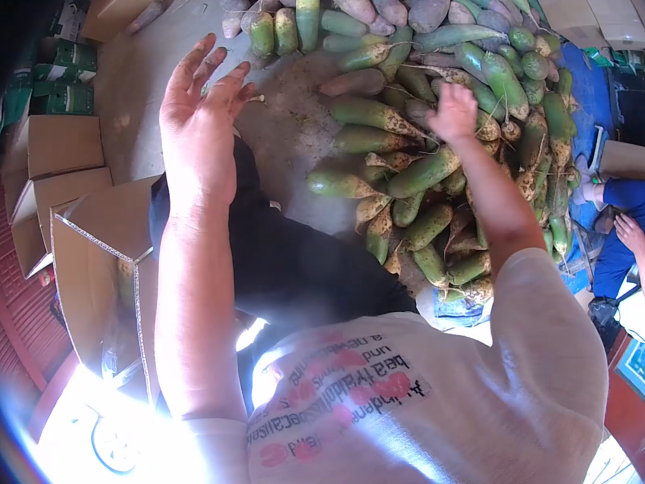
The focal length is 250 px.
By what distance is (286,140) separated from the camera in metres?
0.585

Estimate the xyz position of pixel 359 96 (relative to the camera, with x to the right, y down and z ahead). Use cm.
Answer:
(7.5, -33.3, 49.2)

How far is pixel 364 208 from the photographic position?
0.600 m

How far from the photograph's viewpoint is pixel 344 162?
0.588m

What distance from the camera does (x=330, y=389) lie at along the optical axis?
18.4cm

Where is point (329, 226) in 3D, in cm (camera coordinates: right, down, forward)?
(1.9, -4.1, 65.8)

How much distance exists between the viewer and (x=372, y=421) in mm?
145

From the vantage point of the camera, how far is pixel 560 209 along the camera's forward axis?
1.597 ft

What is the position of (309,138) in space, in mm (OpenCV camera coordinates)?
(-39, -260, 586)

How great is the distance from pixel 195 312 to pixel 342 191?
46.9cm

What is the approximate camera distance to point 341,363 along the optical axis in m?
0.200

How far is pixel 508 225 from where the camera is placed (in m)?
0.252

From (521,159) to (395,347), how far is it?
1.896ft

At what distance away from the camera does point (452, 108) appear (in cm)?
35.0

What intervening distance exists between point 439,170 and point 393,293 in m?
0.284

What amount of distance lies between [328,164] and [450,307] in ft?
2.045

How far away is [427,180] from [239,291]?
0.427 meters

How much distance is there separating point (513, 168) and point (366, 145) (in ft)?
1.329
